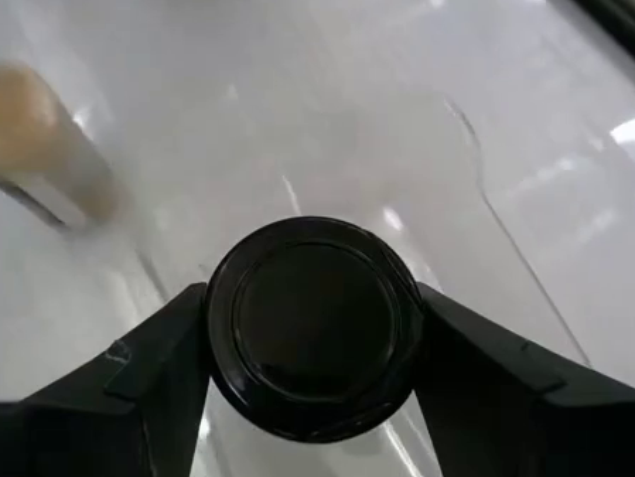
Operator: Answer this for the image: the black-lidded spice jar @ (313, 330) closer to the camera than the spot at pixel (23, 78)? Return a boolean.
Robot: True
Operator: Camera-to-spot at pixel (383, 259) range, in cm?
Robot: Roughly 9.6 centimeters.
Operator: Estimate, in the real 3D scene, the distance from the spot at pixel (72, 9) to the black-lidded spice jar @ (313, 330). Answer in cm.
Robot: I get 42.4 centimeters.
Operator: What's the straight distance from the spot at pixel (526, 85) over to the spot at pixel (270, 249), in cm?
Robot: roughly 35.2 centimeters
